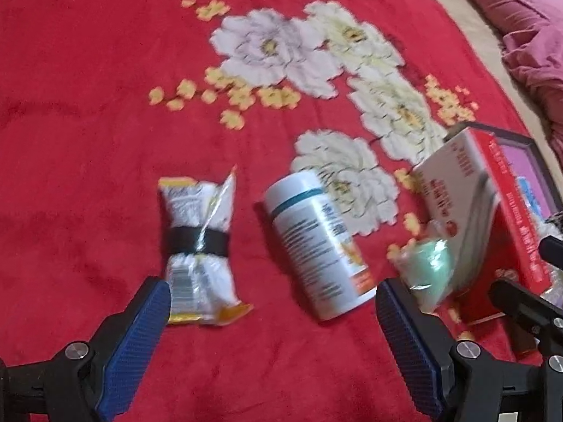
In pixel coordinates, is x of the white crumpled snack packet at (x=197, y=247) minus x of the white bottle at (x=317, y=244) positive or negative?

negative

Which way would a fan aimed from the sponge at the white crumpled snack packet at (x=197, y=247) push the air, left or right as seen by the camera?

left

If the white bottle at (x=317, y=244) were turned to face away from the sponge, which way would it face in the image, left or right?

left

